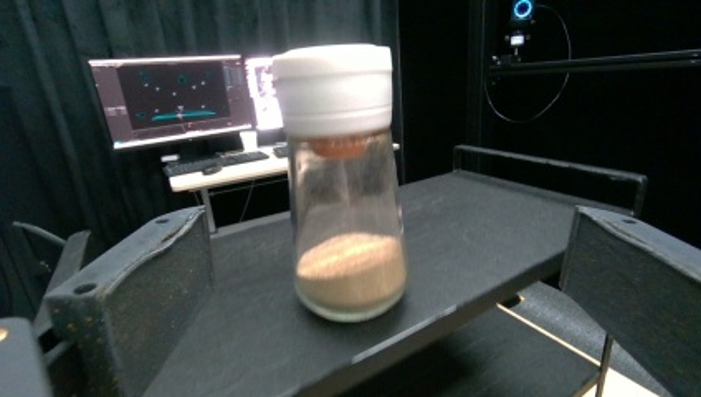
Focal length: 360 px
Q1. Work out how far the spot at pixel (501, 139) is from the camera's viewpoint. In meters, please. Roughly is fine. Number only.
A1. 1.4

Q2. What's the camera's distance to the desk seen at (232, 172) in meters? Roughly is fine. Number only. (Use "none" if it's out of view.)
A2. 1.5

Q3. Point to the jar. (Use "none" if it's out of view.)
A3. (348, 184)

